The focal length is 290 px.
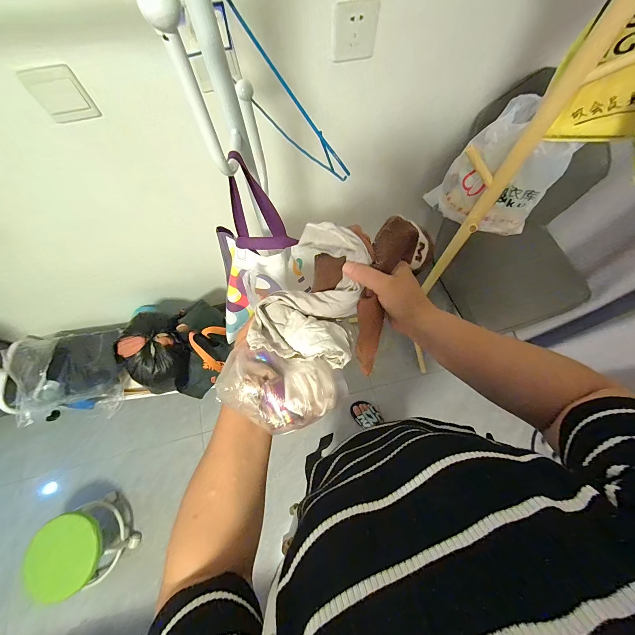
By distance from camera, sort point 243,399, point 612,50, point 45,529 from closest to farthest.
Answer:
point 243,399 → point 612,50 → point 45,529

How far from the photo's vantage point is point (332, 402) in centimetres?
34.7

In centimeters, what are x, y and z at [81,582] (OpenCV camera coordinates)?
(-82.3, 92.4, 100.7)

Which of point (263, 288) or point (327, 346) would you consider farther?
point (263, 288)

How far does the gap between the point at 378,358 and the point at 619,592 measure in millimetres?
1196

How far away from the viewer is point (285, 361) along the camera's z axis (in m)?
0.327

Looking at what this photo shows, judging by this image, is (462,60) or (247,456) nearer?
(247,456)

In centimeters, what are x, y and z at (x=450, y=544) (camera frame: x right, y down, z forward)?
(8.6, 14.6, 18.7)

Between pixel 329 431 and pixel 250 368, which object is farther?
pixel 329 431

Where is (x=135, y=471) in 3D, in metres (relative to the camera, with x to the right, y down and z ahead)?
(-0.842, 0.713, 1.335)

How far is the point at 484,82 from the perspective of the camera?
0.805 meters

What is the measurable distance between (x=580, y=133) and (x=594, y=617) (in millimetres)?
633

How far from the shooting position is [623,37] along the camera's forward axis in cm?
37.0

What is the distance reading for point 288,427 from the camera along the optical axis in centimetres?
31.6

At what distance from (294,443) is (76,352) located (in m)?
0.998

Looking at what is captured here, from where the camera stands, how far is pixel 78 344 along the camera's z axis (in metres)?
1.216

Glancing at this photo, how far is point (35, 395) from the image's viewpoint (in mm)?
1162

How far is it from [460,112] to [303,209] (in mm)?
555

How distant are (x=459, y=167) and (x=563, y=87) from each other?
0.234m

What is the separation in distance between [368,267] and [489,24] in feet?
2.781

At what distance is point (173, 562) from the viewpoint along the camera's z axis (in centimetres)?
27.3

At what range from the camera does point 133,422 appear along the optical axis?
4.497ft

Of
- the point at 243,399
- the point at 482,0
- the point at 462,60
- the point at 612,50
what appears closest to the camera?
the point at 243,399
